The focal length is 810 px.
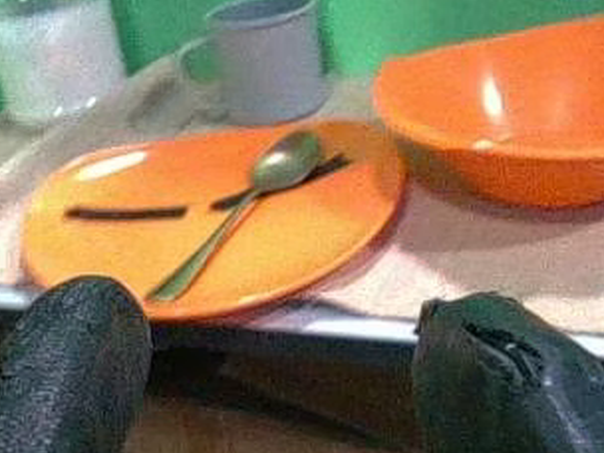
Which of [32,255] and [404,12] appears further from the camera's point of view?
[404,12]

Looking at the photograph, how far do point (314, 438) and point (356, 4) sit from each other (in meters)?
0.336

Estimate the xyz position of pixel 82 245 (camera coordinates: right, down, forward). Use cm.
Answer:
(-13.2, 1.2, 47.3)

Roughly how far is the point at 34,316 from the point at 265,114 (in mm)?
533

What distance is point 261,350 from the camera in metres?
0.393

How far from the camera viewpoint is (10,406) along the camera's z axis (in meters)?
0.066

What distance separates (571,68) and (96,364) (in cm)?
50.5

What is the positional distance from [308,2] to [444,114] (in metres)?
0.154

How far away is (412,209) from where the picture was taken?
466 millimetres

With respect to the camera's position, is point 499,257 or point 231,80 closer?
point 499,257

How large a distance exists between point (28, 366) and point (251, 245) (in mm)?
375

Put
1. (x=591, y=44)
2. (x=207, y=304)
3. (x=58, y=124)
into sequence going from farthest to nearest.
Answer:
(x=58, y=124), (x=591, y=44), (x=207, y=304)

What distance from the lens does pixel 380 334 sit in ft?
1.232

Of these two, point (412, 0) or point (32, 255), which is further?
point (412, 0)

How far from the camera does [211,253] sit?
444 millimetres

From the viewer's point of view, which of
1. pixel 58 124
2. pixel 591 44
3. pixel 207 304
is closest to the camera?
pixel 207 304

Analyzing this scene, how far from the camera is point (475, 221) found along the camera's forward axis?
44.4 cm

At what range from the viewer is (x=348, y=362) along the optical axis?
38.5 centimetres

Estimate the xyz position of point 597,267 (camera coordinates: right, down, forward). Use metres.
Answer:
(0.137, 0.020, 0.392)

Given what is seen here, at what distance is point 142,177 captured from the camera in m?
0.537

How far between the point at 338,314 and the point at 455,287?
0.191 ft

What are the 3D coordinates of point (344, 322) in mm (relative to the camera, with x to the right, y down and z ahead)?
(20, 46, 386)

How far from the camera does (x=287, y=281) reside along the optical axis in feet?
1.293
